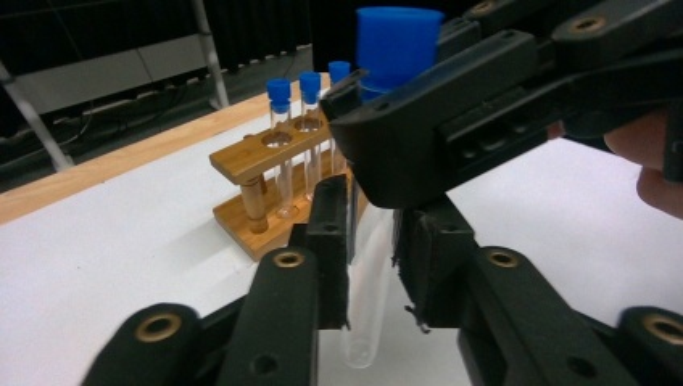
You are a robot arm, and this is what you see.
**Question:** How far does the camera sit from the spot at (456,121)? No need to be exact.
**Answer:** I'd say 7 centimetres.

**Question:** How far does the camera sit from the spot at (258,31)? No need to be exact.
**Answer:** I'd say 226 centimetres.

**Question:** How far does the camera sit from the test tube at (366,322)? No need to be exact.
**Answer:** I'd say 10 centimetres.

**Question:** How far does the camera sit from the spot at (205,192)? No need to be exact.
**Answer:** I'd say 35 centimetres.

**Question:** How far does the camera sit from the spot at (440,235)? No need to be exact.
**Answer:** I'd say 7 centimetres.

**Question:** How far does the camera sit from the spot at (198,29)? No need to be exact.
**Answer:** I'd say 160 centimetres.

